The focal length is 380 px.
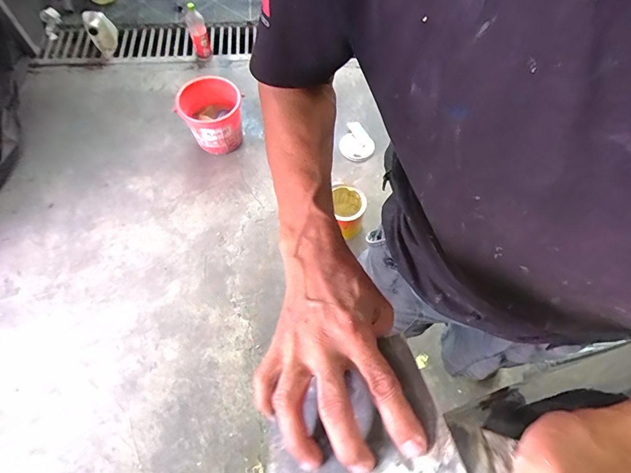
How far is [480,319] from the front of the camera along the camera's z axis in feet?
1.439

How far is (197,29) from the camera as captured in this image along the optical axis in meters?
1.874

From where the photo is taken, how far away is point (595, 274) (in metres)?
0.280

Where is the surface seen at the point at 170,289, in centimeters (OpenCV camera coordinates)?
(-50.8, 18.5, 135.2)

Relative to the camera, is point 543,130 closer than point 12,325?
Yes

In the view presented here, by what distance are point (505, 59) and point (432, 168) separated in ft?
0.342

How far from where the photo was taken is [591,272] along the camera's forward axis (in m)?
0.282

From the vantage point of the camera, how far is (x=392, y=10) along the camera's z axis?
23.5 cm

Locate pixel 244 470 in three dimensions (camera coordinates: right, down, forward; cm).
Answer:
(-20.6, 68.1, 110.7)

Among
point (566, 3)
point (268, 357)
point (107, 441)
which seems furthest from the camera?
point (107, 441)

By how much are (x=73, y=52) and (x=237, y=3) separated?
92.1cm

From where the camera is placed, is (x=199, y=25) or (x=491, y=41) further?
(x=199, y=25)

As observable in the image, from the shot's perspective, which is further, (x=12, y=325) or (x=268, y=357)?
(x=12, y=325)

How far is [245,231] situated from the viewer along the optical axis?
1.447 metres

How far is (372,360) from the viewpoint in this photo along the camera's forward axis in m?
0.262

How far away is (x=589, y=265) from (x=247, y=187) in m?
1.373

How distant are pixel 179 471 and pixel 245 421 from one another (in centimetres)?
21.6

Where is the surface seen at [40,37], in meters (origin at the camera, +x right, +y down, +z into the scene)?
(-1.340, -0.974, 1.906)

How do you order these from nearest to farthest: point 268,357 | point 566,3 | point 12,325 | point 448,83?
point 566,3 → point 448,83 → point 268,357 → point 12,325

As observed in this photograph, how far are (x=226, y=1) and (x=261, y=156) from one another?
1309mm

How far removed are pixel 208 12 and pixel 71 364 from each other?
190.7cm

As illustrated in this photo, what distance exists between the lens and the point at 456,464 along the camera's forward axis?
0.235 m

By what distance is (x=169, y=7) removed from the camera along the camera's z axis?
230.4cm
